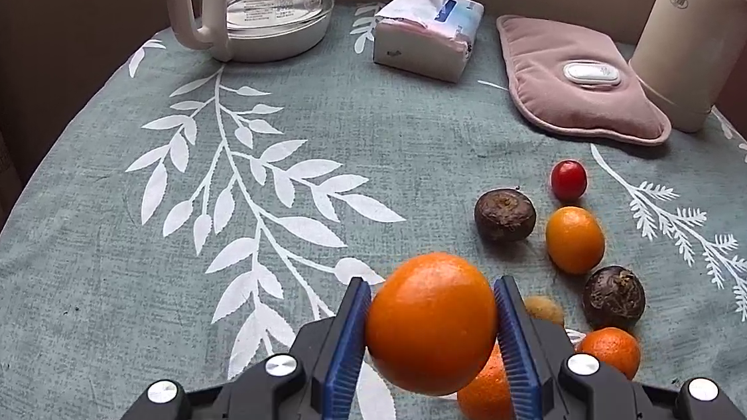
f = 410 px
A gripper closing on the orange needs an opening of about 1.3 in.
